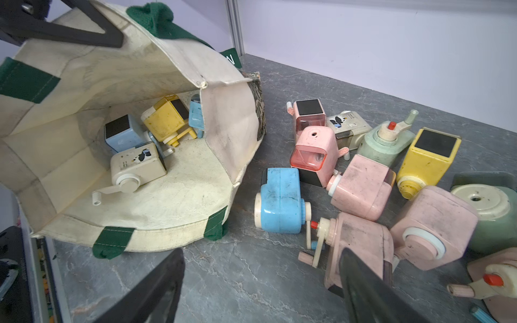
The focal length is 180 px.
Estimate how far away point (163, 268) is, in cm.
7.8
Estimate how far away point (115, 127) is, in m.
0.35
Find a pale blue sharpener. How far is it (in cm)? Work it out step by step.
Position in the image: (282, 211)
Edge pixels: (254, 207), (310, 208)
Apparent size = √((310 - 254)² + (208 - 207)²) = 56 px
True size ≈ 7.9 cm
Depth = focal length × true size / apparent size = 180 × 7.9 / 56 = 25.4 cm
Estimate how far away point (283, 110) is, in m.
0.47
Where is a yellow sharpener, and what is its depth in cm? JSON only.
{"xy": [433, 148], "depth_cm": 24.2}
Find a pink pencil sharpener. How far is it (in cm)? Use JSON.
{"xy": [431, 231], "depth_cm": 18.8}
